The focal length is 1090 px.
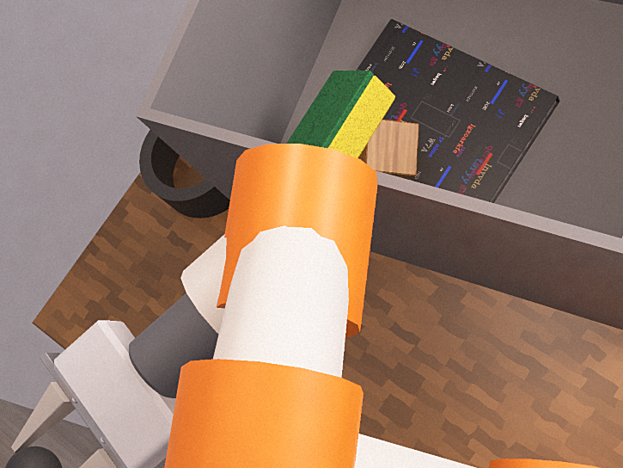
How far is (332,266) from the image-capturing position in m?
0.657

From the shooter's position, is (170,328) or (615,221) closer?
(170,328)

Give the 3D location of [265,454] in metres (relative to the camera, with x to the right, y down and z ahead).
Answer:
(-0.021, 0.104, 0.511)

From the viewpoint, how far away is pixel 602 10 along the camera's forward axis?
1.001m

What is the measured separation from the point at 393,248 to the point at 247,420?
0.455m

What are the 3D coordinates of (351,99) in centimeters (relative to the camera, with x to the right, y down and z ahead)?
(3.3, -11.4, 92.1)

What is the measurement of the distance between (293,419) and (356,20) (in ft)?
2.125

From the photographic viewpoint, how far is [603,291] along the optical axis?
0.808 m

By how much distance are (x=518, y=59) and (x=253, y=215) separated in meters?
0.430

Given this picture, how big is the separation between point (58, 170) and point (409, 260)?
147.5 cm

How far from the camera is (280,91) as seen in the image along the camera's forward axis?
104.3cm

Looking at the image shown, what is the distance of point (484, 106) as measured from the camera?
996 mm

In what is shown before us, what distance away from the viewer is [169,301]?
105.7cm

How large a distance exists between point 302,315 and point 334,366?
0.033 meters

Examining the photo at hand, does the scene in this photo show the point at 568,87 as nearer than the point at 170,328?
No

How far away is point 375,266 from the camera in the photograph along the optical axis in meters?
0.996

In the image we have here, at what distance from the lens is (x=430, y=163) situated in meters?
0.995

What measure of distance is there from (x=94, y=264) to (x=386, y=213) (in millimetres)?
380

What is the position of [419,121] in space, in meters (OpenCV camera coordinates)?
(0.101, -0.104, 1.013)

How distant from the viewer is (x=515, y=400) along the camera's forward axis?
35.94 inches
